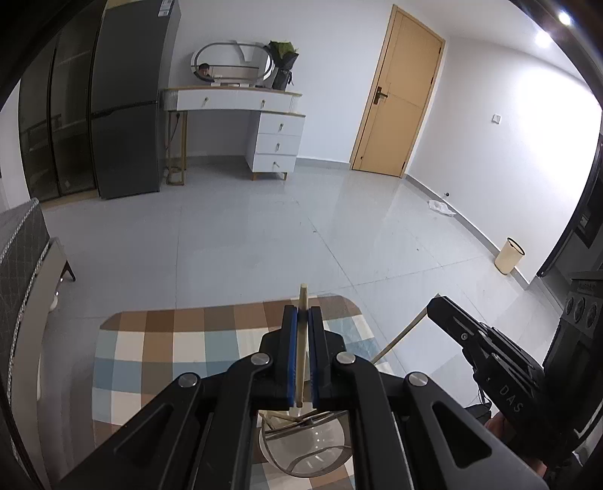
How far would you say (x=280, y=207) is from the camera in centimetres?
150.5

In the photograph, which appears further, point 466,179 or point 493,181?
point 466,179

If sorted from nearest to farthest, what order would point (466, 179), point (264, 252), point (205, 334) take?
point (205, 334) → point (264, 252) → point (466, 179)

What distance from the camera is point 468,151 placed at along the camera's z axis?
1886 millimetres

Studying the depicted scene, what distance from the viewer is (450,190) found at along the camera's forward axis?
7.344 feet

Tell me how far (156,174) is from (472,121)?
3.051 m

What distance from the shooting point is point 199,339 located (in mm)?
387

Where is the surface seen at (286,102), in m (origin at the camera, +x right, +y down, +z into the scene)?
(-0.096, -1.061, 1.337)

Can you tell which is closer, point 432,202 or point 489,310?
point 489,310

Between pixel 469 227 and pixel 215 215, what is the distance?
98.54 inches

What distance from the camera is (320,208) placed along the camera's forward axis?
1.598m

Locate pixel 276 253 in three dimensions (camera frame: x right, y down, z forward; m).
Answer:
(-0.122, -0.021, 1.155)

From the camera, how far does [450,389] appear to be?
73.2cm

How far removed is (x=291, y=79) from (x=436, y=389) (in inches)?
81.26

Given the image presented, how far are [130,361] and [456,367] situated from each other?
120.2cm

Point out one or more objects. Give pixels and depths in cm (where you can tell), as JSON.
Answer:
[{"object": "fridge", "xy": [127, 101]}, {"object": "door", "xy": [396, 98], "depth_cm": 198.8}, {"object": "pale wooden chopstick", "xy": [301, 339]}, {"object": "tabletop", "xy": [158, 350], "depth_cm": 34.2}]

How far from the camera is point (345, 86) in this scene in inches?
69.43

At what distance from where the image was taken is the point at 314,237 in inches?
51.90
